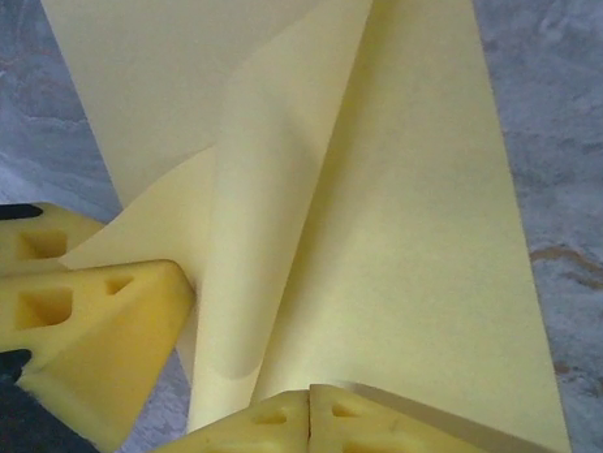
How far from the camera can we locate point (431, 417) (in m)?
0.087

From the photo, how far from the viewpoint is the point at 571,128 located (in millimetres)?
59

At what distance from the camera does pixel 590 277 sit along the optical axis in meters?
0.063

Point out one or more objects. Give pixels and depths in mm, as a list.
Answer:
- folded paper (406, 194): 76 mm

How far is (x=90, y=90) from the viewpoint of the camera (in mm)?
127

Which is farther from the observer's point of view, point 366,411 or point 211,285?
point 211,285

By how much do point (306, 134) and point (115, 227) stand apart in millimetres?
52

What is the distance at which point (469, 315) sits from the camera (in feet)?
0.250

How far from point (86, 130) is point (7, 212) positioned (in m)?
0.030

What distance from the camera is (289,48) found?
0.074 m

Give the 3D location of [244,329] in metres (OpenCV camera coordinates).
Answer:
(-0.011, 0.020, 0.101)

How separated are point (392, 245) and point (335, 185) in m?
0.014

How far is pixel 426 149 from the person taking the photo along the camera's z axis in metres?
0.072

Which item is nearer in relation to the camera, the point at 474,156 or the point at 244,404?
the point at 474,156

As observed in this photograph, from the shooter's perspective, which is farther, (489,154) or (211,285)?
(211,285)

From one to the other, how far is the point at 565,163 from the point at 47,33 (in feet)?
0.422

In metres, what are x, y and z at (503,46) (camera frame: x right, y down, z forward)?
(0.025, -0.022, 0.061)

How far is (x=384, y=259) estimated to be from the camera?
0.083 metres
